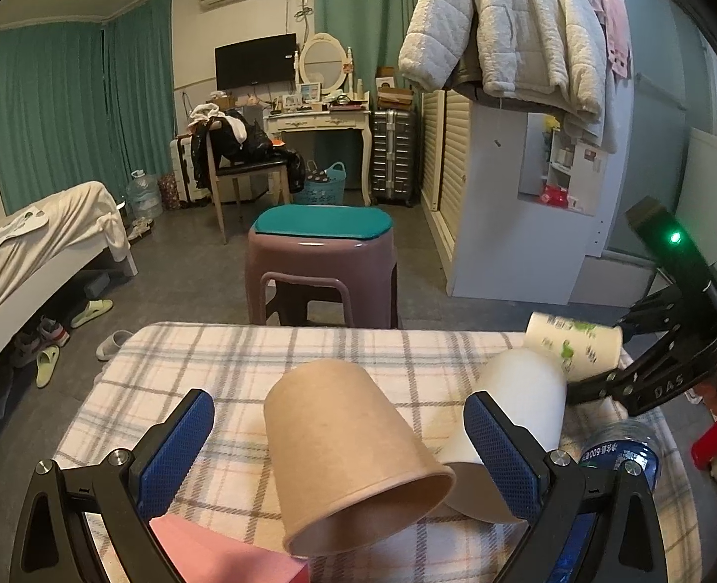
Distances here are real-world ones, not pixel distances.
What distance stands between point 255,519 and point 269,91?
2.723 m

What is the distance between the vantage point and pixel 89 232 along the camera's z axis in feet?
3.250

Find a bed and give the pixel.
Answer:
(16, 249)

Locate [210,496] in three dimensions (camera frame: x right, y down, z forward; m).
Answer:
(-0.095, 0.134, 0.151)

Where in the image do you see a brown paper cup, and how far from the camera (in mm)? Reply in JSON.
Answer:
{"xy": [349, 462], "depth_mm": 106}

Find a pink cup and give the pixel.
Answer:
(235, 571)

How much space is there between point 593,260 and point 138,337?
153.5 centimetres

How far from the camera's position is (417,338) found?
0.286 meters

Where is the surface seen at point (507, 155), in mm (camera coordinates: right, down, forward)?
(514, -465, 884)

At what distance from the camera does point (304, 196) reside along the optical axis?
5.525 ft

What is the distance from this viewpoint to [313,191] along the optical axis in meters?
1.672

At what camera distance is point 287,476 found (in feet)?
0.381

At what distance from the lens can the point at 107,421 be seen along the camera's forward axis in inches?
7.12

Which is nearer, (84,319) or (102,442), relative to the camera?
(102,442)

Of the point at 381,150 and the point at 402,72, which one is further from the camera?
the point at 381,150

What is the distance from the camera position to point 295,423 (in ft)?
0.440

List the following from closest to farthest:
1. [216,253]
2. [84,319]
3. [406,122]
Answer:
[84,319] → [216,253] → [406,122]

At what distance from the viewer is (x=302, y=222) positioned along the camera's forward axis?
0.657 m

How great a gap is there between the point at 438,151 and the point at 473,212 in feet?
2.495

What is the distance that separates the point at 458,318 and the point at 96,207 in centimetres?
171.3

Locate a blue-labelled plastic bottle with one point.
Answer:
[612, 458]
